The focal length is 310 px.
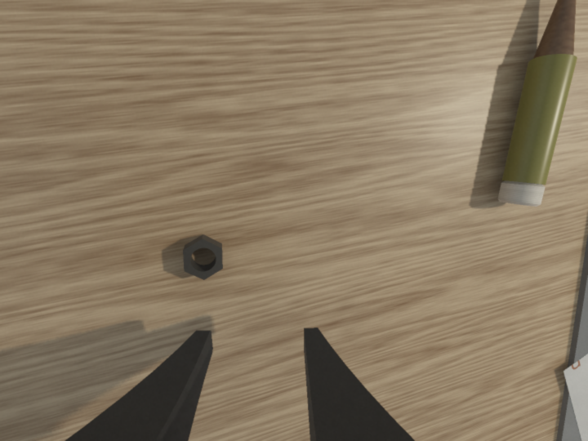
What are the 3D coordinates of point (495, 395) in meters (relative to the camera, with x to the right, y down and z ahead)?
(0.108, 0.094, 0.165)

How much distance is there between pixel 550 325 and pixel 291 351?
0.467 ft

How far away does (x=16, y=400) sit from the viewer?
0.348ft

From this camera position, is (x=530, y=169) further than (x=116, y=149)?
Yes

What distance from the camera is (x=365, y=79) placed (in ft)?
0.372

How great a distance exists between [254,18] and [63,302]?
0.114m

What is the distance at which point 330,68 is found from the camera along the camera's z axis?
110 millimetres

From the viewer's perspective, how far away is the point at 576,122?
0.464 feet

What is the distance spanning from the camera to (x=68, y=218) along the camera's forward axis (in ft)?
0.324

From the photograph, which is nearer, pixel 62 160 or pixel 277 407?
pixel 62 160

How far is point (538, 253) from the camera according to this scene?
15.2 centimetres

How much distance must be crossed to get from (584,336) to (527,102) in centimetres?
13.7

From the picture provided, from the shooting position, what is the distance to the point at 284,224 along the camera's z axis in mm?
117

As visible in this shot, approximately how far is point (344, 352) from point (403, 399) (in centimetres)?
4.4

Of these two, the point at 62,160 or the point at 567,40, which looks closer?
the point at 62,160

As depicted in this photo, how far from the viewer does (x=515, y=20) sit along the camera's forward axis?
0.124m

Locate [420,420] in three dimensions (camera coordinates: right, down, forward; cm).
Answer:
(6.3, 10.1, 15.5)
